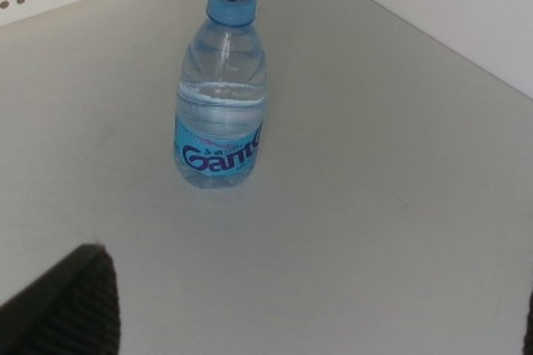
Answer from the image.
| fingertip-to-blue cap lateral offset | 0.045 m left. |
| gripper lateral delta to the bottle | 0.052 m left. |
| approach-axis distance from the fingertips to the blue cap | 0.334 m. |
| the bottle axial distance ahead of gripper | 0.337 m. |
